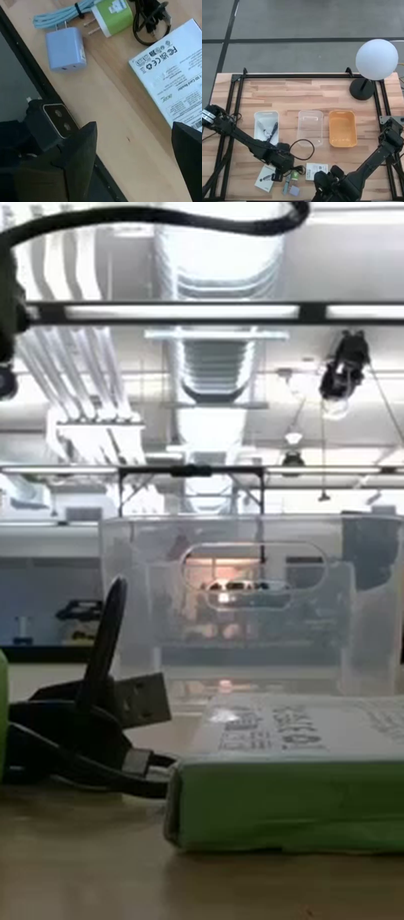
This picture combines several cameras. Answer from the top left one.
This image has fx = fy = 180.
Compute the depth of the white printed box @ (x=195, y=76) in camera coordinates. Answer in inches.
Close to 7.3 in.

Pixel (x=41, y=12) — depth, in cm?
25.7 cm.

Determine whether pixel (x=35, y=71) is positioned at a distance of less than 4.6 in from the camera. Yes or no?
No

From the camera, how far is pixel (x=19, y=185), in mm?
37 mm.

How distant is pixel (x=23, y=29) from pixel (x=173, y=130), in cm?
Looks like 24.7 cm.

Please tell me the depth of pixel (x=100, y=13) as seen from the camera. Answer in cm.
The camera is 20.0 cm from pixel (x=100, y=13).

